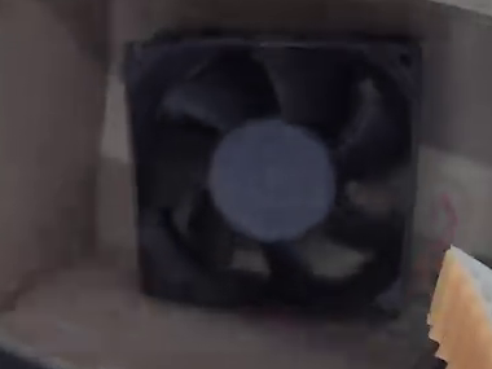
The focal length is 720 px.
Question: For a 0.16 m opening, is the dark fan narrow enough? Return JSON.
Answer: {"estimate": true}

Question: Distance of the dark fan from the lens (m)? Return JSON.
Answer: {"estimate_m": 0.210}

